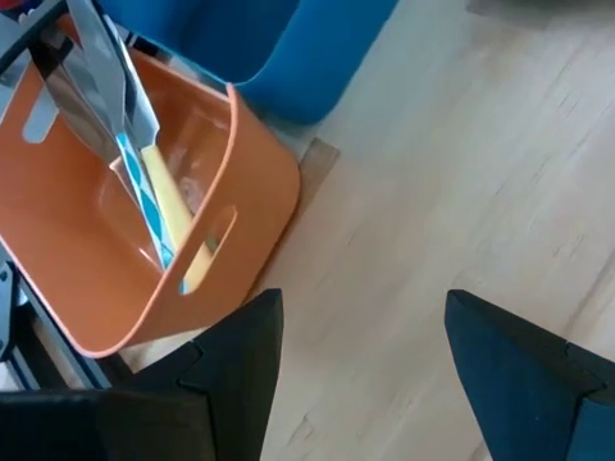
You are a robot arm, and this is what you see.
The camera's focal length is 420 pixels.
Q: To center the gripper on the orange tray at x=81, y=256, go left or right?
A: left
Q: What's the along-axis gap between the gripper tips and the orange tray at x=81, y=256? Roughly is fine.
A: 15 cm
